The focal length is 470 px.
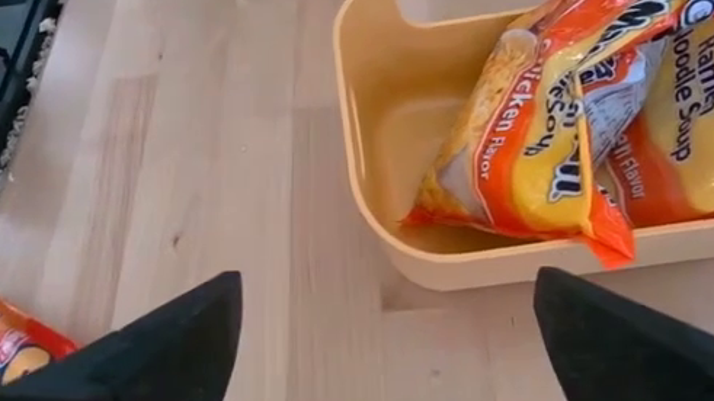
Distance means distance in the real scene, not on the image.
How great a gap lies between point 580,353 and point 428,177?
0.150 metres

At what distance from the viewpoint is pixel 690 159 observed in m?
0.171

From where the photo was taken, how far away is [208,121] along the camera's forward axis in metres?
0.298

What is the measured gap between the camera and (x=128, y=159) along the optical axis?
291mm

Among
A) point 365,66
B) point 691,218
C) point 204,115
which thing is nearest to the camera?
point 691,218

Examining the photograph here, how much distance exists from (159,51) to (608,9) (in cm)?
28.0

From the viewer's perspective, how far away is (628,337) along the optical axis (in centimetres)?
7.6

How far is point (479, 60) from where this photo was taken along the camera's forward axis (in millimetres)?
262

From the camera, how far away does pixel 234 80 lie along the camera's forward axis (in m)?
0.313

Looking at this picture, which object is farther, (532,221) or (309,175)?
(309,175)

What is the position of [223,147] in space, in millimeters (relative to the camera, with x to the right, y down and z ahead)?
(-82, -32, 288)

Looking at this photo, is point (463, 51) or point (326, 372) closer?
point (326, 372)

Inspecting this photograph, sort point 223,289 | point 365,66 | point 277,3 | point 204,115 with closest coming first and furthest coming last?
point 223,289, point 365,66, point 204,115, point 277,3

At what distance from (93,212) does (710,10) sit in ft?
0.989

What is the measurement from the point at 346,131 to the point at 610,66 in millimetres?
98

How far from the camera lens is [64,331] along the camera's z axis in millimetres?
241

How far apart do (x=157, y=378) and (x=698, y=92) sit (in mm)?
200

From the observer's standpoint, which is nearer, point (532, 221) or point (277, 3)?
point (532, 221)

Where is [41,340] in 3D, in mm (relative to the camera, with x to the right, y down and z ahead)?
(-148, 66, 214)

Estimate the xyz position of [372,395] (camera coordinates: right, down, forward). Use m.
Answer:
(0.007, 0.089, 0.213)

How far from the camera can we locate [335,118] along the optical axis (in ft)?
0.952

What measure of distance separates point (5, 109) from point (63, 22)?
0.089 meters

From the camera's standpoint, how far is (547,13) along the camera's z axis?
0.721ft
